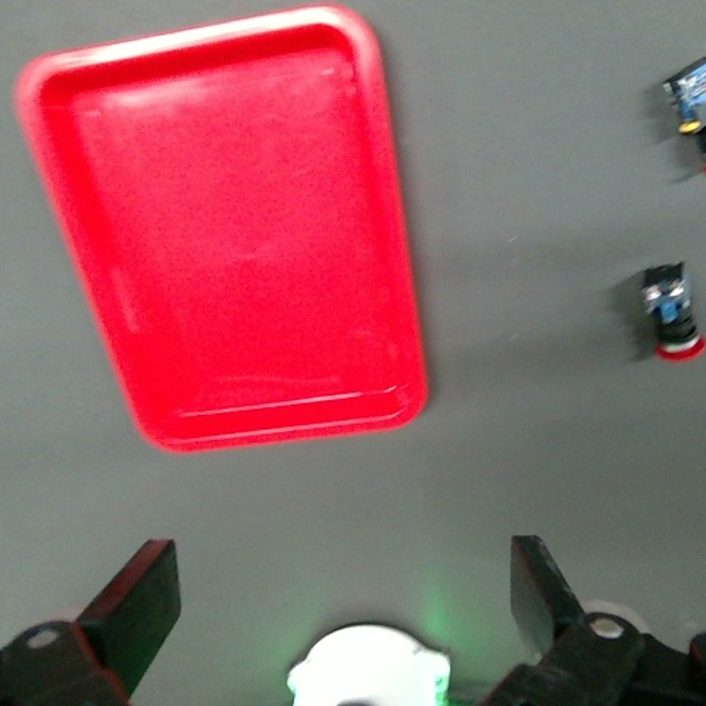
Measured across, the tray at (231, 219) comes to 27 centimeters.
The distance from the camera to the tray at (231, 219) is 47 centimeters.
